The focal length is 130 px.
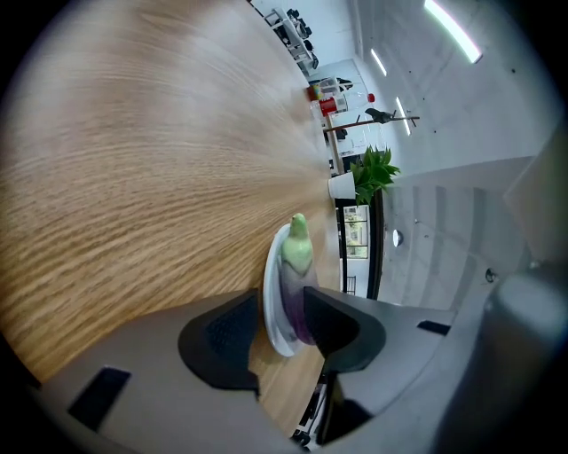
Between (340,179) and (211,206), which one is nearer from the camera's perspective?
(211,206)

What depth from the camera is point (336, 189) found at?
0.479 meters

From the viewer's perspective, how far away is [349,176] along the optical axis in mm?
444

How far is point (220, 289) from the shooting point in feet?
0.246

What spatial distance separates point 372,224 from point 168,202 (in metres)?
0.887

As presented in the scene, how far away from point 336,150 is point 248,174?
65.29 inches

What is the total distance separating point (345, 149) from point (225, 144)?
18.839 feet

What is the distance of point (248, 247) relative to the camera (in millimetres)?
104

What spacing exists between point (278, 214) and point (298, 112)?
0.273 m

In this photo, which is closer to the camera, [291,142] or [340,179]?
[291,142]

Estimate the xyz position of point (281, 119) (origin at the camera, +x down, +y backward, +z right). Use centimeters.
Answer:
(-16.2, -17.3, -0.3)

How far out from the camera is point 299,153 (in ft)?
0.754

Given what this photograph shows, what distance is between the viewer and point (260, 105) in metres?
0.126

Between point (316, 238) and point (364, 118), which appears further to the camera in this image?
point (364, 118)

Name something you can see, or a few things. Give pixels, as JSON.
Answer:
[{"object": "eggplant", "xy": [297, 267]}]

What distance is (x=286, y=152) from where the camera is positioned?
0.179 meters

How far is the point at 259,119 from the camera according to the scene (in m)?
0.124

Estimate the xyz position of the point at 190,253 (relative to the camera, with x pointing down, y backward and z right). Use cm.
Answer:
(1.5, -6.1, -4.9)
